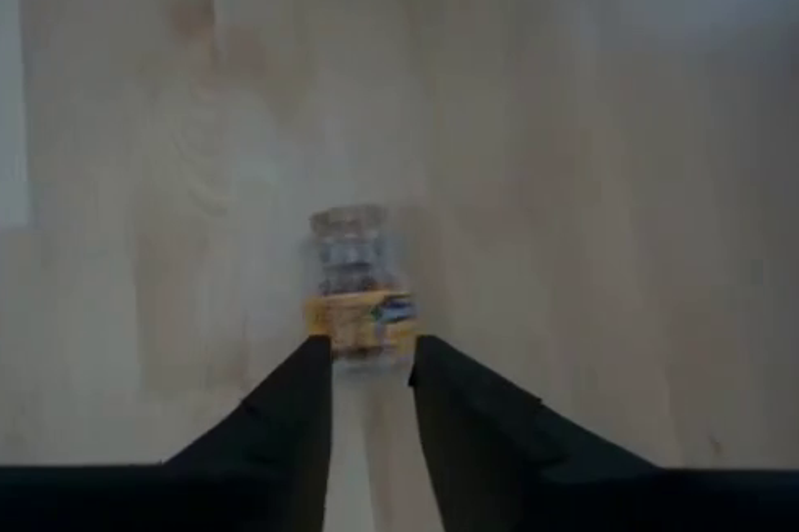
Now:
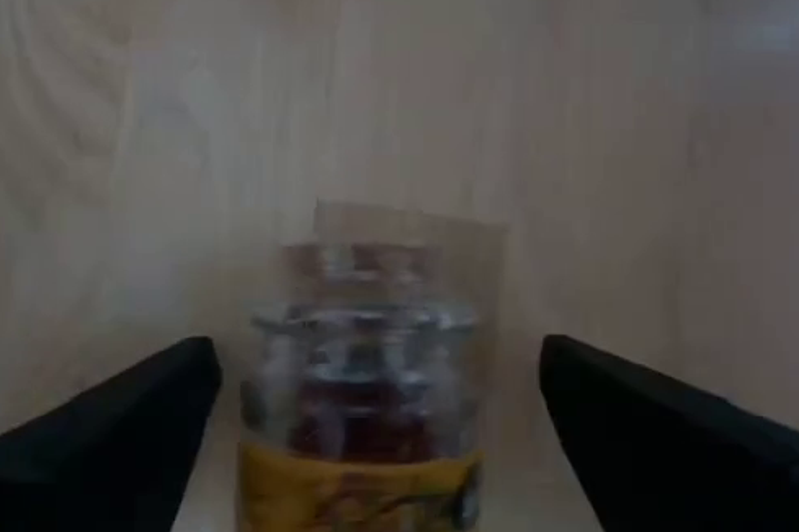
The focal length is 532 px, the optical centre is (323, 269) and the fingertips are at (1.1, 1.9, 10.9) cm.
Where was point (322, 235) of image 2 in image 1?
[329, 208]
